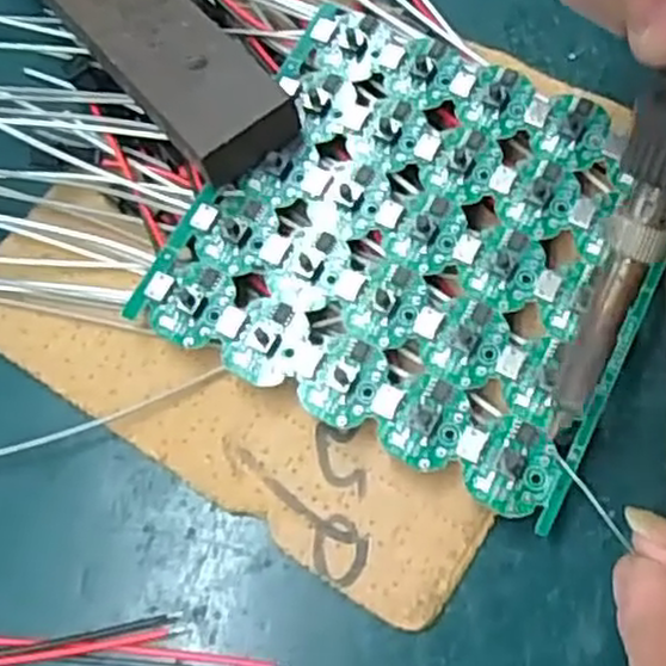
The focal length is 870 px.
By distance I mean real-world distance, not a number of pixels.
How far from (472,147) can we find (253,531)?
0.11 meters

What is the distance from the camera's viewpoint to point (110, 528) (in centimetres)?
22.3

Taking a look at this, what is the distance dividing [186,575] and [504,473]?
8.0cm

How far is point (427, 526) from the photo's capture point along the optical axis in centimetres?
21.1

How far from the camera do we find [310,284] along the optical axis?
0.735 ft

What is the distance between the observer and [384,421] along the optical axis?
210 millimetres

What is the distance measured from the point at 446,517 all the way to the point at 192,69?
133 mm

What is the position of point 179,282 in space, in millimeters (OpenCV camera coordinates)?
(-40, -14, 230)

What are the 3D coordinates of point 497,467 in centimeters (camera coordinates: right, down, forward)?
(3.9, 3.1, 20.5)

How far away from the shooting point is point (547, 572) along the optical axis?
8.16 inches

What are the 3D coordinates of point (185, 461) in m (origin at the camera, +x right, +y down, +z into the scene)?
(-0.036, 0.031, 0.225)

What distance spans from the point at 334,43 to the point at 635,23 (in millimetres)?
113

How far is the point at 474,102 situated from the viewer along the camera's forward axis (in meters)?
0.23

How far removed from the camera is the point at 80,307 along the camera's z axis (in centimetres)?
24.2

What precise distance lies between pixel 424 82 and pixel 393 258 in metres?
0.05

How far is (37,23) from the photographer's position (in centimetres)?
27.2

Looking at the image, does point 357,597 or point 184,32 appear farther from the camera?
point 184,32

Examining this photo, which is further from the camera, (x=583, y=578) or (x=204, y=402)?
(x=204, y=402)

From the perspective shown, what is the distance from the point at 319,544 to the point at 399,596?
0.02m

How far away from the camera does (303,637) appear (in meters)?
0.21

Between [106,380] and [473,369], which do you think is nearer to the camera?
[473,369]
